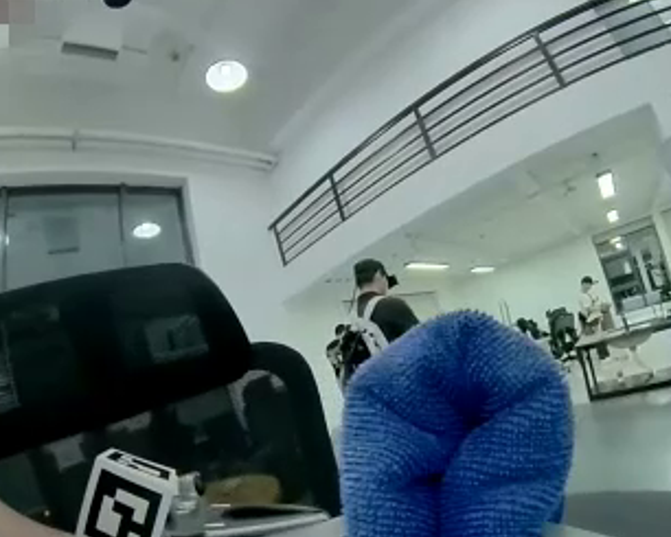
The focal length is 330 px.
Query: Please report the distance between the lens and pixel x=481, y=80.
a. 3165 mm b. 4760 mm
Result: a. 3165 mm
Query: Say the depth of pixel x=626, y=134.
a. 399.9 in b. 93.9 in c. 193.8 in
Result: b. 93.9 in
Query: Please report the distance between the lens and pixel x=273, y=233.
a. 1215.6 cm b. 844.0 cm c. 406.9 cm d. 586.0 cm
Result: d. 586.0 cm
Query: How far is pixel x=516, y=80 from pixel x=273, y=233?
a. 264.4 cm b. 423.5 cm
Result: b. 423.5 cm
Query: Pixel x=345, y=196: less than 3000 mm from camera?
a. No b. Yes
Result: a. No
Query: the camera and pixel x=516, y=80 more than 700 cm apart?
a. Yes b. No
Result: b. No
